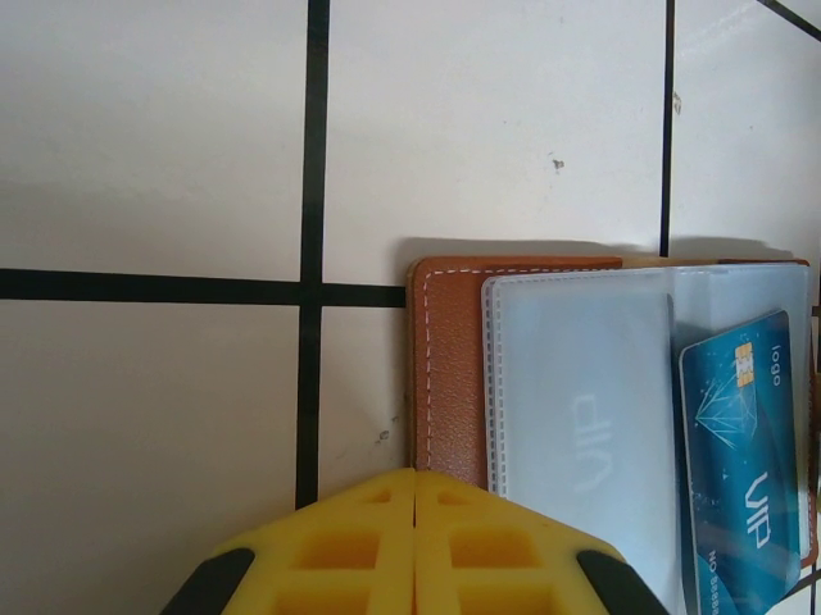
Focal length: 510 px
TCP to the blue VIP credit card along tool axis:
4.0 cm
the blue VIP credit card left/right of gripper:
Right
